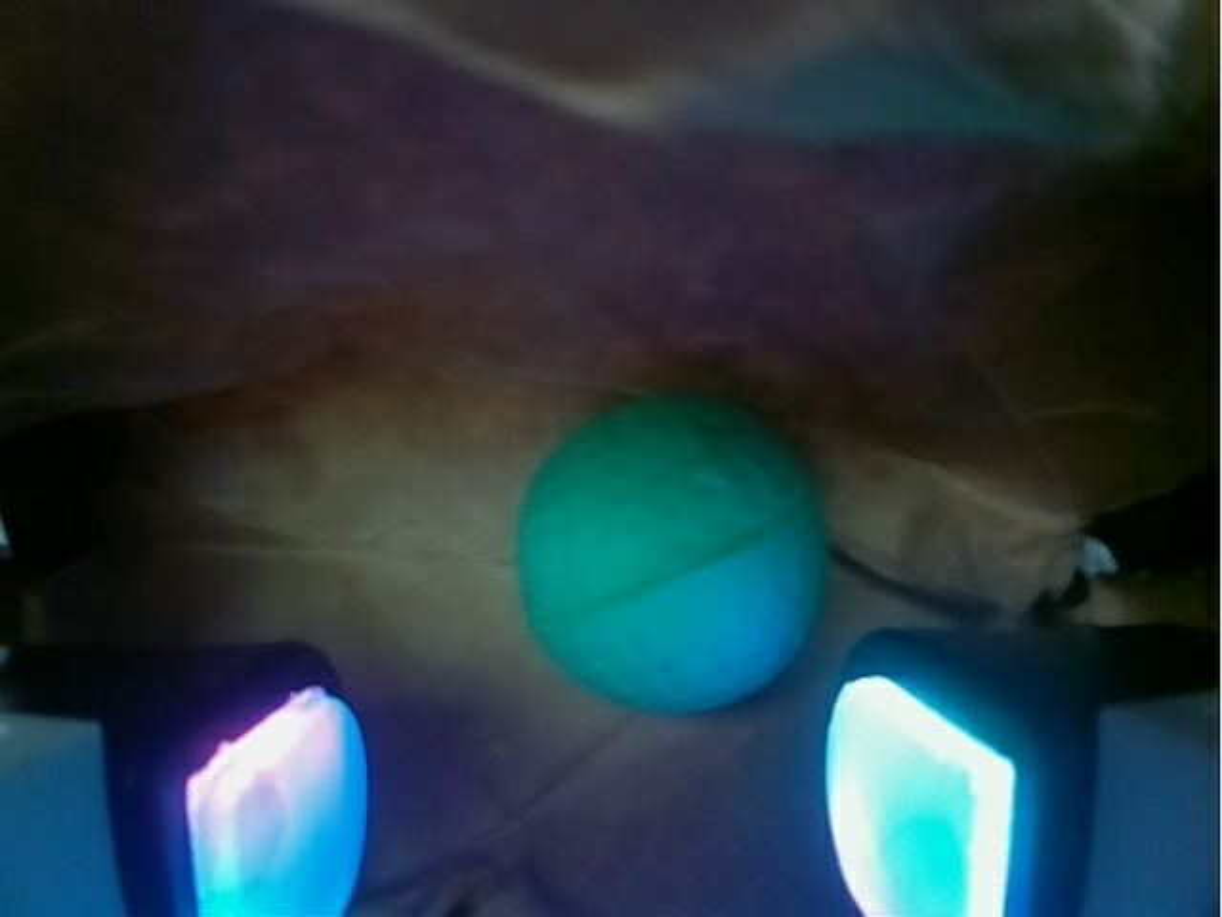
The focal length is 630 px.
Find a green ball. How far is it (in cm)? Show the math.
Pixel: (673, 545)
Edges: (673, 398), (673, 711)
Size in the image = 711 - 398 = 313 px
Physical size ≈ 3.9 cm
Depth = focal length × physical size / size in the image = 630 × 3.9 / 313 = 7.8 cm
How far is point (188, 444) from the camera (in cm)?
9.7
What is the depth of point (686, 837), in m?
0.079
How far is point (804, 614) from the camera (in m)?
0.076
